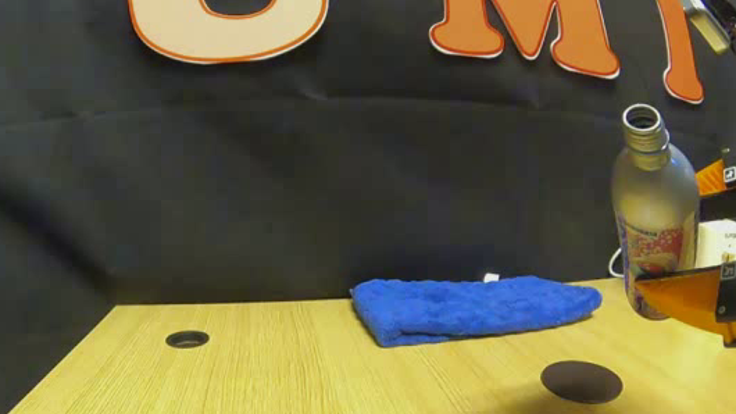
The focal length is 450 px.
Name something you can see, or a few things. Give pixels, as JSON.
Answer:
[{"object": "silver metal water bottle", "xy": [653, 207]}]

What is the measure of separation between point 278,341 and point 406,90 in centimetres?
41.9

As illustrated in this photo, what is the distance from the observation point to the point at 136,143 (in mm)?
542

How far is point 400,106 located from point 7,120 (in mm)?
558

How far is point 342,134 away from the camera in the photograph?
613 mm

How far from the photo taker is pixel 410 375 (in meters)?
0.434

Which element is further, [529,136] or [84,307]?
[529,136]

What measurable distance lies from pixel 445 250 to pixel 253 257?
0.958ft

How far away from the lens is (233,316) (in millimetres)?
595

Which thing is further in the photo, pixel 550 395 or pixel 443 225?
pixel 443 225

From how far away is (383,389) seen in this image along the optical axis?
40.0cm

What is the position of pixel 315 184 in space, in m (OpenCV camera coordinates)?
(-0.071, -0.036, 0.617)

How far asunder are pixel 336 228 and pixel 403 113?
210 millimetres

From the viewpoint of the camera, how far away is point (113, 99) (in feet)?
1.714

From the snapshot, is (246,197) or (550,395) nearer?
(550,395)

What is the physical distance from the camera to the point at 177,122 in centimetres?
55.4

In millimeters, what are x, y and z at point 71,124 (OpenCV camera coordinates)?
(-393, -147, 507)

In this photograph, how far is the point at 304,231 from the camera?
62.7 cm
